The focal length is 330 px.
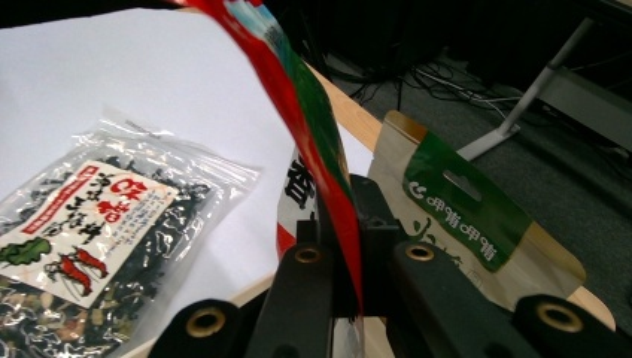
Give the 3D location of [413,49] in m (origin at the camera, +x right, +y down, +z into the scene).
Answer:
(0.516, -0.679, 1.701)

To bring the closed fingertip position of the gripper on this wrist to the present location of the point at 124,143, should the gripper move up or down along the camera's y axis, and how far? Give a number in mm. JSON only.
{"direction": "up", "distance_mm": 44}

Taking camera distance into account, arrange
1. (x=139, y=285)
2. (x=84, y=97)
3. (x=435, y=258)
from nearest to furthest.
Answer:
(x=435, y=258), (x=139, y=285), (x=84, y=97)

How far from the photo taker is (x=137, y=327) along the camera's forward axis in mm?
241

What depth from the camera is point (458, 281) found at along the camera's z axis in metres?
0.061

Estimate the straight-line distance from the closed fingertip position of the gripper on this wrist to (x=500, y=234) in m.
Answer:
0.096

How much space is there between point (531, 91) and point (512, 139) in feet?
0.962

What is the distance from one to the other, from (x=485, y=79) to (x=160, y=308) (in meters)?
2.133

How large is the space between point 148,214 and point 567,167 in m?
1.844

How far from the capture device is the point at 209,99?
1.432ft

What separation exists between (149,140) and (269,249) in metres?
0.186

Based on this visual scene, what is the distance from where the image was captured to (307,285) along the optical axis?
0.062 metres

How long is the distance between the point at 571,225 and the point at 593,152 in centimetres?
60.9

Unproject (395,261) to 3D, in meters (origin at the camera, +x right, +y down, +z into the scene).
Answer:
(0.017, 0.018, 0.069)

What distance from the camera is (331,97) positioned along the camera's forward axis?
1.645 feet

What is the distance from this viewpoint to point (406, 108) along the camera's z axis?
1.654 metres

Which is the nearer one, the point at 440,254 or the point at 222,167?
the point at 440,254

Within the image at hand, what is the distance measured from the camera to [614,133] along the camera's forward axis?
1289 mm

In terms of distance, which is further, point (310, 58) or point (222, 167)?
point (310, 58)

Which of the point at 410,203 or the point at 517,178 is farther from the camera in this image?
the point at 517,178

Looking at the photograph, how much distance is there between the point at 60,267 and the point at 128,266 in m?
0.047

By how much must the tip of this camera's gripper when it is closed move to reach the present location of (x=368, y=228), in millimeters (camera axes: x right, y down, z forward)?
(4, 5, -37)

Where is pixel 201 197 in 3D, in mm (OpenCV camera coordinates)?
(-112, 19, 320)

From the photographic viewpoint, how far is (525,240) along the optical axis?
0.474 feet

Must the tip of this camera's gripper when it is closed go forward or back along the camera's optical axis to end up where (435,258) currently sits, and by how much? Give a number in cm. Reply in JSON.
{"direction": "back", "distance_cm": 4.4}

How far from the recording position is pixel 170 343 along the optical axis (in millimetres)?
51

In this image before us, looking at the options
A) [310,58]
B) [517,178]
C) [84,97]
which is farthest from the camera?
[310,58]
